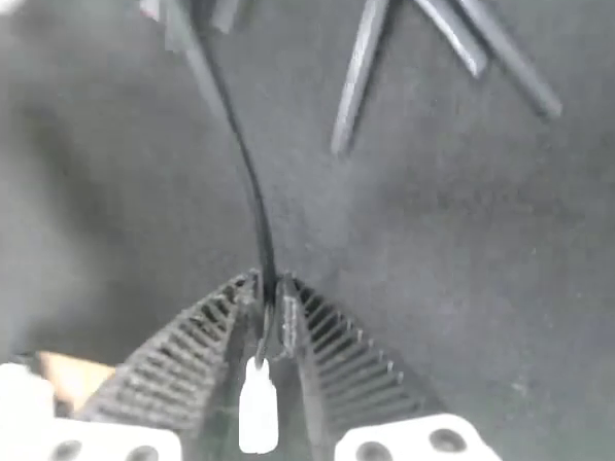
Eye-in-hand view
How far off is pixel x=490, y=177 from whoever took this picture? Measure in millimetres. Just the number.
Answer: 152
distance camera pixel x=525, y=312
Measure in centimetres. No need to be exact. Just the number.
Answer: 17
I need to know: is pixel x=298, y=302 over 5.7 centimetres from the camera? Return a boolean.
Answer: true
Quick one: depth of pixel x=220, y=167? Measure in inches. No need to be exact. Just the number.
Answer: 7
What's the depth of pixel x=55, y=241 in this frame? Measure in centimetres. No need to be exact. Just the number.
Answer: 19
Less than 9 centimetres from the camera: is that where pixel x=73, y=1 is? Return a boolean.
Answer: false
